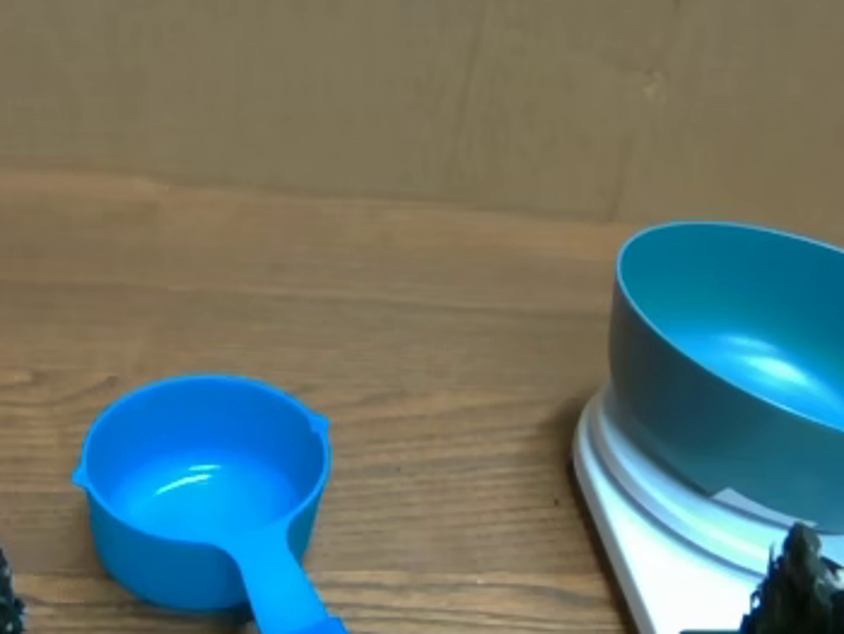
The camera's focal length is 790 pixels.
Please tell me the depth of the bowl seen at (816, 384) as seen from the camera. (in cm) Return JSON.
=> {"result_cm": 38.7}
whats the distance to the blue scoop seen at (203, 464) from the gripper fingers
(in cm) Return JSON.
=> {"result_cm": 24.4}
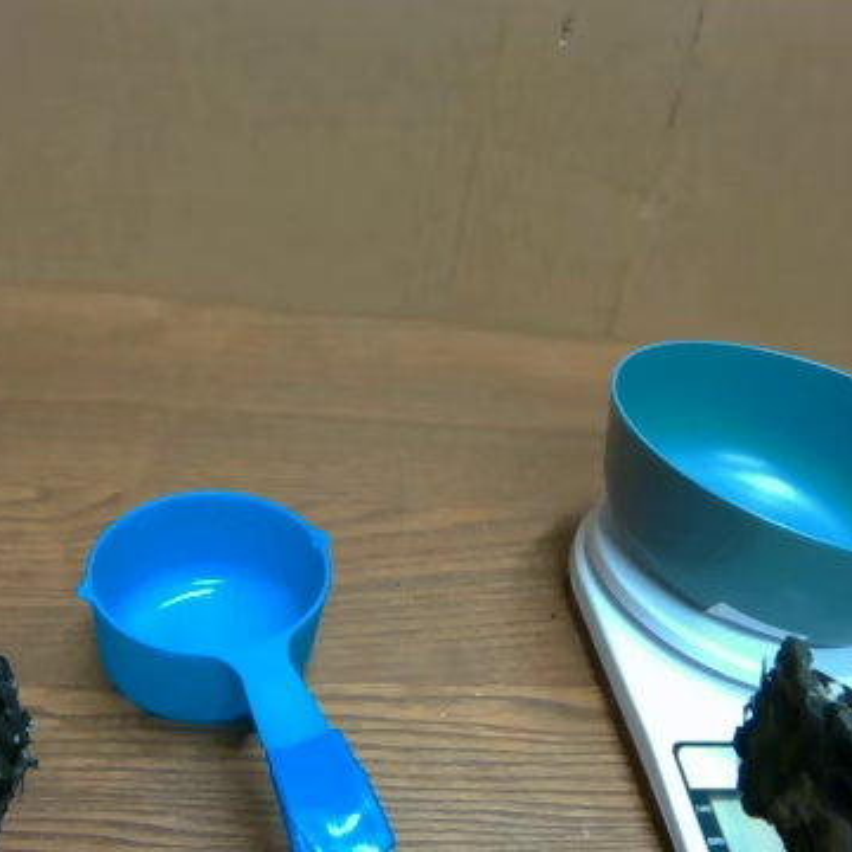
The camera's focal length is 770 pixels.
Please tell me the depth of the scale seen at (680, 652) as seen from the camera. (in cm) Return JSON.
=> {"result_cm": 31.1}
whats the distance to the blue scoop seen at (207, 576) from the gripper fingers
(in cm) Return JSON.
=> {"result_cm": 24.4}
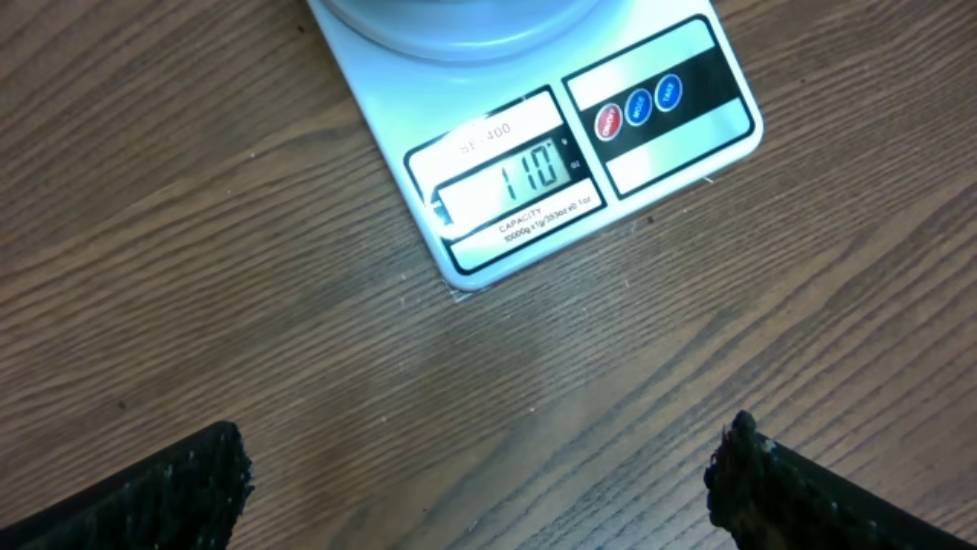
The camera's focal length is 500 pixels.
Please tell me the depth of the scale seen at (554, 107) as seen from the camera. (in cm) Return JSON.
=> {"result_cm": 20.5}
